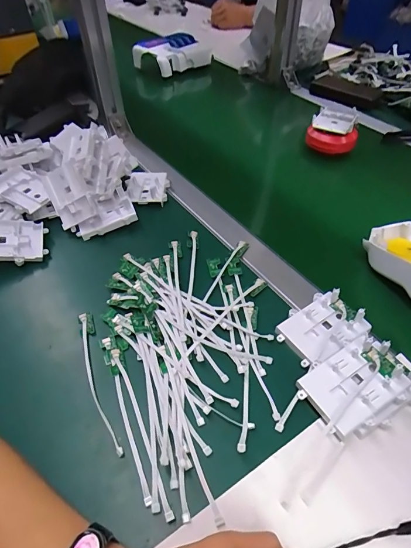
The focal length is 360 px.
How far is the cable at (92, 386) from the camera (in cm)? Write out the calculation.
Edges: (80, 314), (118, 456)
Physical span ≈ 14.7 cm
Span in the image = √((118 − 80)² + (456 − 314)²) = 147 px
Depth = focal length × physical span ÷ span in the image = 360 × 14.7 ÷ 147 = 36.0 cm
